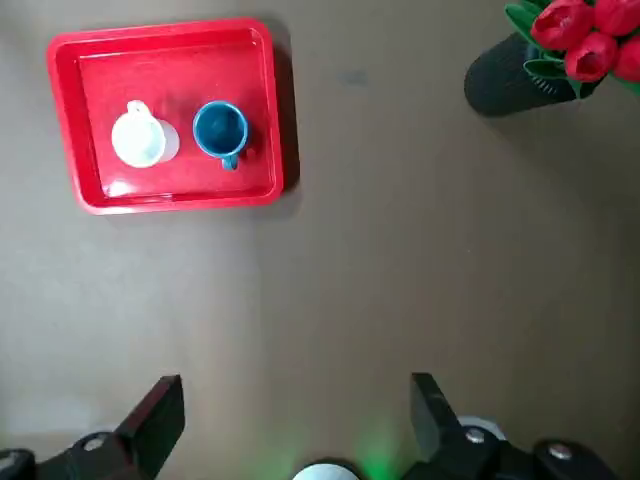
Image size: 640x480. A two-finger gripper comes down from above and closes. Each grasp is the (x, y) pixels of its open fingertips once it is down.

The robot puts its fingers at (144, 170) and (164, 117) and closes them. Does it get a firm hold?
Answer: Yes

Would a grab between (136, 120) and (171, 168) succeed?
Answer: No

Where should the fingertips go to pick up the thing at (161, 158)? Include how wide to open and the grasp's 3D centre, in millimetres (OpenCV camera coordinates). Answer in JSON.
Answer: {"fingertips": [[141, 169], [150, 108]], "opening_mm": 90, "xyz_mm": [-260, -152, 571]}

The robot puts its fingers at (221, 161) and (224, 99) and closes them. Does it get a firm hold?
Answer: Yes

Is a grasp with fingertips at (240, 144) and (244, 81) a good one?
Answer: No

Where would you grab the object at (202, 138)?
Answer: [[220, 162], [230, 98]]

